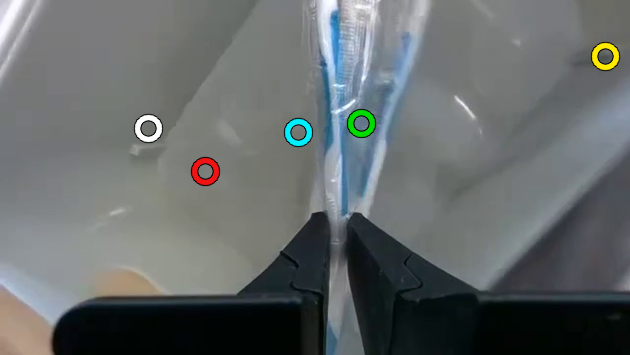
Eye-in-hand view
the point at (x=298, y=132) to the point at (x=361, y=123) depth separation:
1.4 inches
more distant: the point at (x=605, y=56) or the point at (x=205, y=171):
the point at (x=205, y=171)
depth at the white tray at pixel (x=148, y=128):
5.4 inches
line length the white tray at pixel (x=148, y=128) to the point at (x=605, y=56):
7.1 inches
